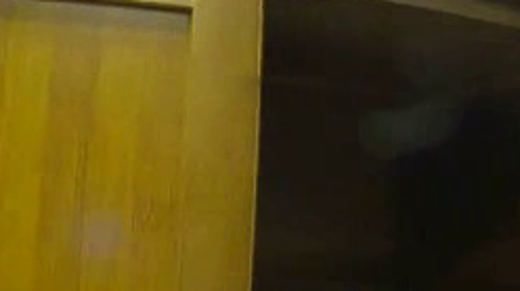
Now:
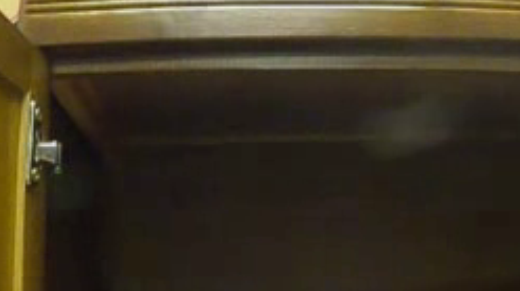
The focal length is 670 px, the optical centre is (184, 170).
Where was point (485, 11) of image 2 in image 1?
out of view
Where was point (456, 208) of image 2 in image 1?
[277, 167]
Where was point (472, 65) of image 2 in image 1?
out of view
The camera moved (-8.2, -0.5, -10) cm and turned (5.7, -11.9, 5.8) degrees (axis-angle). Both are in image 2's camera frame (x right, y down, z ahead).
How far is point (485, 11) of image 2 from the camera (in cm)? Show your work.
Match in image 1: out of view, so can't triangulate
Estimated depth ≈ 40.1 cm
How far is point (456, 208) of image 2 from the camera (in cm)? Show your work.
Match in image 1: (277, 167)
Lens distortion: too large to triangulate
Estimated depth ≈ 71.0 cm
